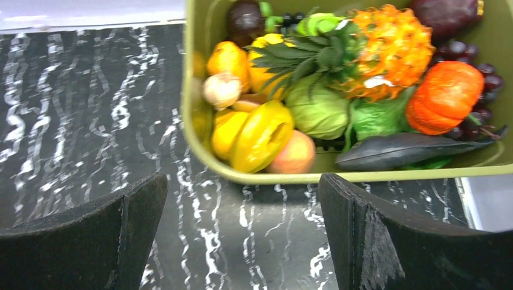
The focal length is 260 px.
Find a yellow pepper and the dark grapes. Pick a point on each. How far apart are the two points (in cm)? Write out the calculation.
Yellow pepper: at (261, 136), depth ~ 29.0 cm
Dark grapes: at (493, 82), depth ~ 29.7 cm
Offset in the image plane ~ 27.3 cm
Depth offset = 29.7 - 29.0 = 0.7 cm
Total distance = sqrt(offset in the image plane**2 + depth offset**2) = sqrt(27.3**2 + 0.7**2) = 27.3 cm
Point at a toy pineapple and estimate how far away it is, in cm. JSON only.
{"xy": [387, 48], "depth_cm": 25.2}
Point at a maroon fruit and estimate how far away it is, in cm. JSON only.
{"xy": [447, 14], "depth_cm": 31.9}
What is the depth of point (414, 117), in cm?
28.2
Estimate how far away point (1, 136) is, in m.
0.42
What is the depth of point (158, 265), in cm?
37.4
